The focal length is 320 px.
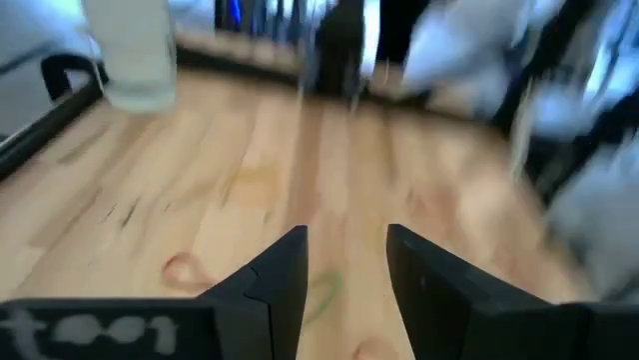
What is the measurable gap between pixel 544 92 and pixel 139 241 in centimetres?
70.9

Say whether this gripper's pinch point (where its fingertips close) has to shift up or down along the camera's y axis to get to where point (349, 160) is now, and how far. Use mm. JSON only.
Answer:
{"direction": "up", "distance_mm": 56}

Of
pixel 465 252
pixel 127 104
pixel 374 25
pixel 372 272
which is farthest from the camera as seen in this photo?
pixel 374 25

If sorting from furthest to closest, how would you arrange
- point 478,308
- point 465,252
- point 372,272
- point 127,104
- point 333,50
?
point 333,50 > point 127,104 > point 465,252 > point 372,272 > point 478,308

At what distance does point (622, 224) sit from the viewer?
0.474 meters

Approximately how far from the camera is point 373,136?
23.05 inches

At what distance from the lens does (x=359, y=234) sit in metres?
0.414

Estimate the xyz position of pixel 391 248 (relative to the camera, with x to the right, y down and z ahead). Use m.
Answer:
(0.022, 0.020, 0.102)

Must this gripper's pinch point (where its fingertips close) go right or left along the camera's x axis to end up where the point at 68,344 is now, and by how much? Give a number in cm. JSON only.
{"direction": "left", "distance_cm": 3.8}

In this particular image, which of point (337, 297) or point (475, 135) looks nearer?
point (337, 297)

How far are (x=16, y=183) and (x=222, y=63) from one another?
0.391 m

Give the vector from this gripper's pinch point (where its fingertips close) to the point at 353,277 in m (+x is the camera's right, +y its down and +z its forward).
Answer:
(0.027, 0.087, 0.257)

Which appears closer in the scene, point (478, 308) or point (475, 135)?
point (478, 308)

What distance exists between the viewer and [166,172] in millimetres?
426

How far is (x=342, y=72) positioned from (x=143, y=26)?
0.330m

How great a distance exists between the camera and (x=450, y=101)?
2.316ft

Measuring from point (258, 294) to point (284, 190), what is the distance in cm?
38.3

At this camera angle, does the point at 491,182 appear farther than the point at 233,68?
No

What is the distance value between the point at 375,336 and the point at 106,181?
0.363 meters

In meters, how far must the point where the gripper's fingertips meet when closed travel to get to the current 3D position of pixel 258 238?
0.288

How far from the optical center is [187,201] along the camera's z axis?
399 mm

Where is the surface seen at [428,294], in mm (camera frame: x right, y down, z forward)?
(25, 26, 76)

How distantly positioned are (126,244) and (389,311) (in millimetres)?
290

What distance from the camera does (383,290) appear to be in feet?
1.187

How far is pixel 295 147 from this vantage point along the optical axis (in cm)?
51.6

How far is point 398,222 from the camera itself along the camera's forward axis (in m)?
0.443

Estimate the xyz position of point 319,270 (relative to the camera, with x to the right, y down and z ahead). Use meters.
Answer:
(-0.003, 0.098, 0.365)
